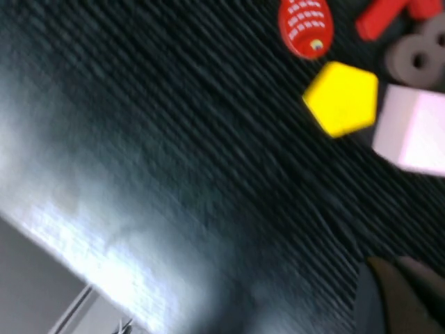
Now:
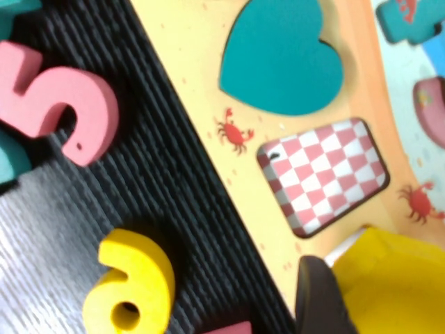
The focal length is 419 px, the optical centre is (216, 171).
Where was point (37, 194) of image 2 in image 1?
out of view
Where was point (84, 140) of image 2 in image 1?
out of view
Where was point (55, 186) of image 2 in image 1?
out of view
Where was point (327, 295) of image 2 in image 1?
on the gripper
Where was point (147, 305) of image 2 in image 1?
out of view
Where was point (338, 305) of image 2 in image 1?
on the gripper
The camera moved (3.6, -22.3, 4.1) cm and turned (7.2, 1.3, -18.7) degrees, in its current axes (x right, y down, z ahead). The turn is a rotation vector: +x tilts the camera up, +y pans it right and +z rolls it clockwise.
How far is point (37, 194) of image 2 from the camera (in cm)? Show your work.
In image 1: out of view, so can't triangulate
Depth by eye ~ 14.5 cm
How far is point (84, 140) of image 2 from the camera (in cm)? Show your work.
In image 1: out of view, so can't triangulate
Depth by eye ~ 13.0 cm
